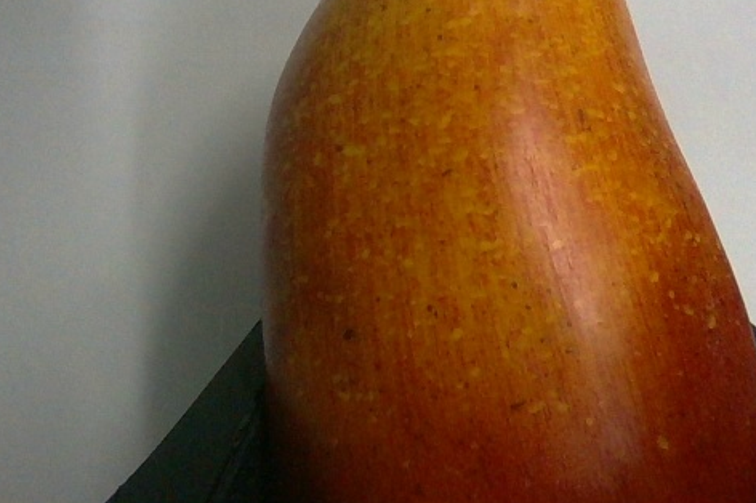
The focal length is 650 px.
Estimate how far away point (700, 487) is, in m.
0.060
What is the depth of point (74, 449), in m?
0.100
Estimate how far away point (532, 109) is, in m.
0.064
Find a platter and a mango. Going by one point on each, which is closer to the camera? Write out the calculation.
Platter: pixel (68, 18), depth ≈ 12.2 cm
Mango: pixel (498, 260), depth ≈ 5.9 cm
Compare the depths: 5.9 < 12.2
Answer: mango
